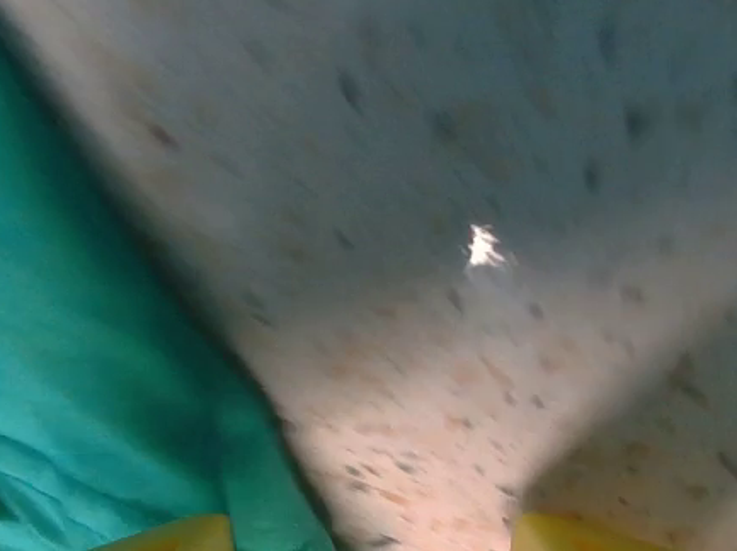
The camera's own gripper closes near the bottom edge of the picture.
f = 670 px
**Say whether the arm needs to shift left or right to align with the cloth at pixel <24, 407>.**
Hmm, left.

